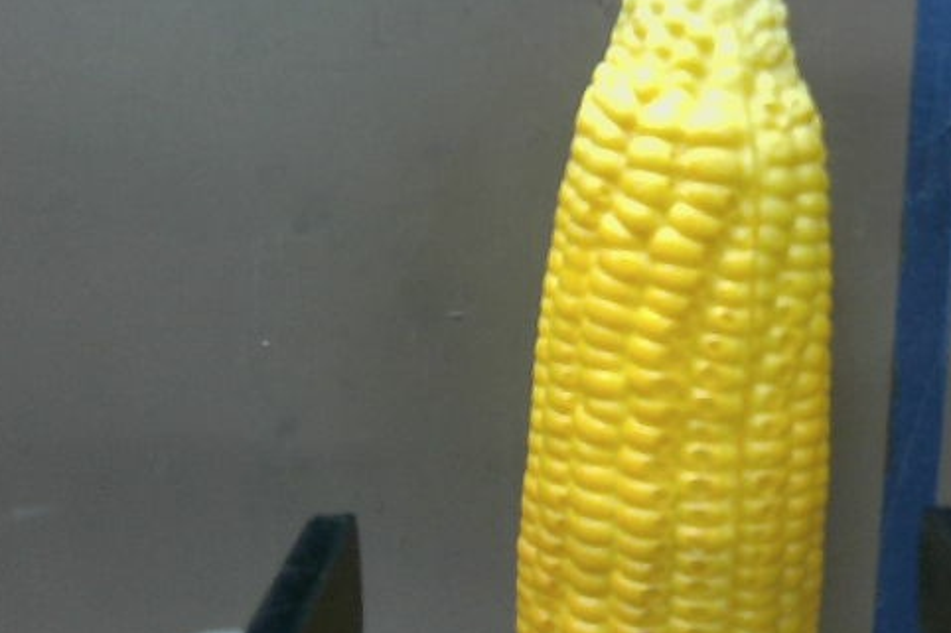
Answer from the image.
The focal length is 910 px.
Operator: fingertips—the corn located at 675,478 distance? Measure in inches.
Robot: 1.5 in
